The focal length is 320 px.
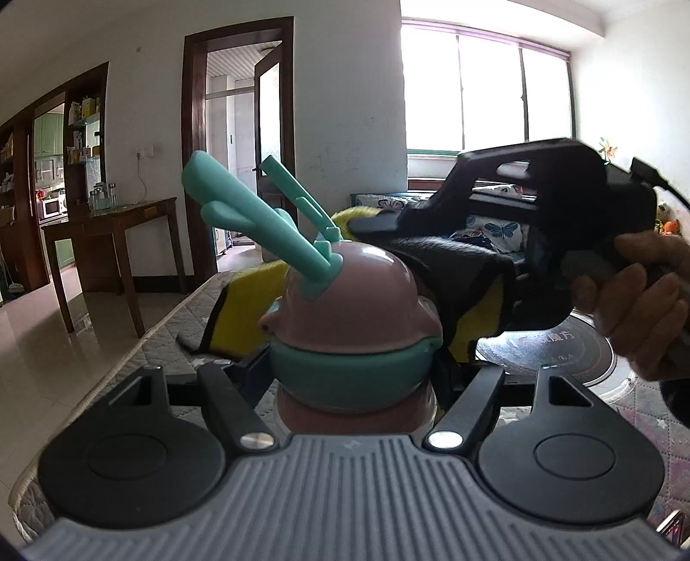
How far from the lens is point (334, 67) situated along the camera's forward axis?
2038 millimetres

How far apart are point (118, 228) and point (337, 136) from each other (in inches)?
64.12

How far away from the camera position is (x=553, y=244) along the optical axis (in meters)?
0.166

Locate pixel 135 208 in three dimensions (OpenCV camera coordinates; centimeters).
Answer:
(-138.9, -39.2, 169.6)

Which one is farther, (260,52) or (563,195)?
(260,52)

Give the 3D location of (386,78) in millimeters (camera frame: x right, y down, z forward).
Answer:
(254, -1415, 2071)

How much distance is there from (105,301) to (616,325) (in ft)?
10.515

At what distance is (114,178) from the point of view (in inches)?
84.13

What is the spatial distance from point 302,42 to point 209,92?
91.32 inches

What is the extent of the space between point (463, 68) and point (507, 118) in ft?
2.203

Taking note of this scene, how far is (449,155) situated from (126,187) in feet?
9.655

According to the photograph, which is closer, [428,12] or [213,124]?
[428,12]

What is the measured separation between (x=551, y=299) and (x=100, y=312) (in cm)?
296.5

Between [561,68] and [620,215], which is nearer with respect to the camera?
[620,215]

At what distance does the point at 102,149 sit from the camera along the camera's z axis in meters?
2.044

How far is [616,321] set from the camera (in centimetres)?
13.8

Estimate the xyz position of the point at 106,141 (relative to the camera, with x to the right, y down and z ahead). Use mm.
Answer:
(-2152, -1121, 2028)

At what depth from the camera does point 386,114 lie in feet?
7.120

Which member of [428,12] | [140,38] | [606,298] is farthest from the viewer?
[428,12]

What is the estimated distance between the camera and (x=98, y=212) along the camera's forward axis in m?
1.723

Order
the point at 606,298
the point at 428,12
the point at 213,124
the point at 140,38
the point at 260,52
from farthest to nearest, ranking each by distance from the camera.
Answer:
the point at 213,124 → the point at 260,52 → the point at 428,12 → the point at 140,38 → the point at 606,298

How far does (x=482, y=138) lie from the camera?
111.16 inches

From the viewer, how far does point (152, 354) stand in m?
0.399
